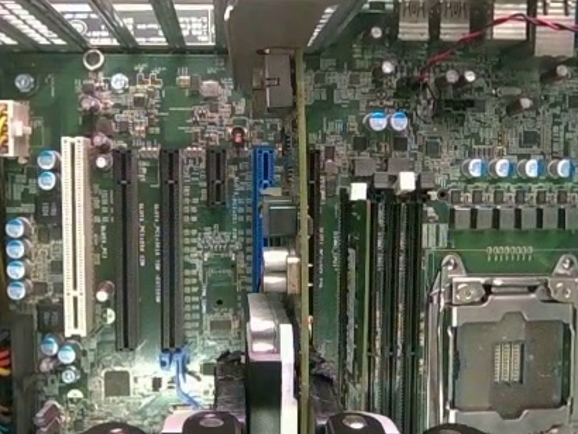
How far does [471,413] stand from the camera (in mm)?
267

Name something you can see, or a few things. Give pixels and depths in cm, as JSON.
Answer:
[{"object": "CPU socket", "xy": [508, 358], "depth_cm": 26.9}, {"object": "gpu", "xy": [277, 350], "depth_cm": 13.6}]

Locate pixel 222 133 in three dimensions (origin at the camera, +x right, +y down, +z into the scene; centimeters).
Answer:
(-3.0, -3.8, 24.7)

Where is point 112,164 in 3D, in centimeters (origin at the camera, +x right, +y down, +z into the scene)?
(-7.8, -2.3, 23.8)

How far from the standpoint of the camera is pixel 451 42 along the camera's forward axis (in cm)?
25.1

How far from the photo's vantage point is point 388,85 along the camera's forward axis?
25.4cm

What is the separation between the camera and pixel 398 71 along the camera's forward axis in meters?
0.253

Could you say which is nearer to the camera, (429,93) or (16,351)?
(16,351)

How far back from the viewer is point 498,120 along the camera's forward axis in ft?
0.858

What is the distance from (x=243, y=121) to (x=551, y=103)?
14.3cm

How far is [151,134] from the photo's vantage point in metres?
0.244

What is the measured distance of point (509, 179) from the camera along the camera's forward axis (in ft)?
0.864

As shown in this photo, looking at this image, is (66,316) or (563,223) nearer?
(66,316)

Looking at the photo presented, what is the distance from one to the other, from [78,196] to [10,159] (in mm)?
38

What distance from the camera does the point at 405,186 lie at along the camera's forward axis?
239 millimetres

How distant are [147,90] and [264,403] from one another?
15.9 centimetres

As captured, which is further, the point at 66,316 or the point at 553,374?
the point at 553,374

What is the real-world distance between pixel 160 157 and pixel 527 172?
16.5cm
